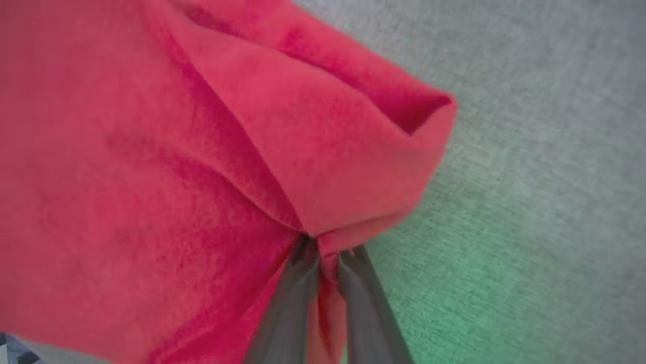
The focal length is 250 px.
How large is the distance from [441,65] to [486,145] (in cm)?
3.0

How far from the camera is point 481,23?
0.08 metres

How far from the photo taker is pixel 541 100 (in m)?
0.08

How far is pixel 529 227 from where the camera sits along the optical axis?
82 millimetres

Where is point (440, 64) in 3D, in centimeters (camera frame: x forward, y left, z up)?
(8.1, -3.9, 3.9)

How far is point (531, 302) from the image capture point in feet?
0.27

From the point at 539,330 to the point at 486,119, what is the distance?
2.99 inches

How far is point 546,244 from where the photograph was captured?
0.267 feet

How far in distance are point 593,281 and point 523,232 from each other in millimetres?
31

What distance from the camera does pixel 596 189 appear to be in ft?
0.26

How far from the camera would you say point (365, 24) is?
0.08m

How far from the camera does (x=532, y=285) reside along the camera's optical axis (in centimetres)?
8.3

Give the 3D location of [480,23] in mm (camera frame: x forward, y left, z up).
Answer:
(80, -52, 53)

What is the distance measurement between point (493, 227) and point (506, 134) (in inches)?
1.22

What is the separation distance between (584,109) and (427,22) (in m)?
0.06

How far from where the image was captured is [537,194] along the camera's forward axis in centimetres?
8.1

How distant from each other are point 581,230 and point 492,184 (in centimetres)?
3.4

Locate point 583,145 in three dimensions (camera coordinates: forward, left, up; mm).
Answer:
(79, -86, 12)
